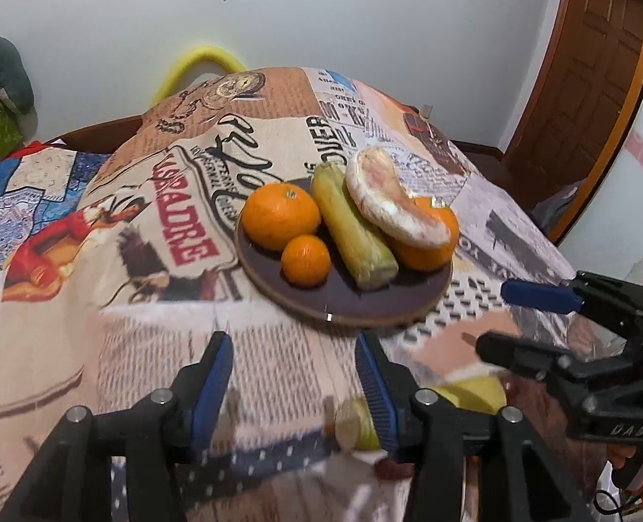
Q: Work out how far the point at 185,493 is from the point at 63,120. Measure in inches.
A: approx. 64.1 in
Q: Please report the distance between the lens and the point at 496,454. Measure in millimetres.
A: approx. 55 mm
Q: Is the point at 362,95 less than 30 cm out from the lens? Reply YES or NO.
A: NO
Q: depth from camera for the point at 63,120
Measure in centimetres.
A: approx. 92.8 cm
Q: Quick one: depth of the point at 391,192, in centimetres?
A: approx. 21.9 cm
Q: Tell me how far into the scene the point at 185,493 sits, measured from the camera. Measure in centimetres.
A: approx. 11.3 cm
